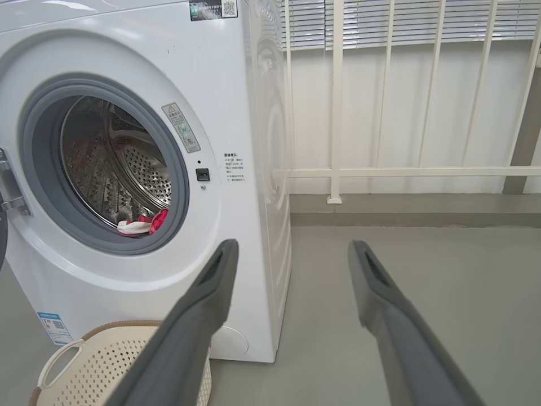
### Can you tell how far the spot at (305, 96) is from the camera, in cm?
Close to 143.0 cm.

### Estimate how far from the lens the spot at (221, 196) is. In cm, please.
It's 49.0 cm away.

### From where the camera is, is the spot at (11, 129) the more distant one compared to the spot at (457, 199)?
no

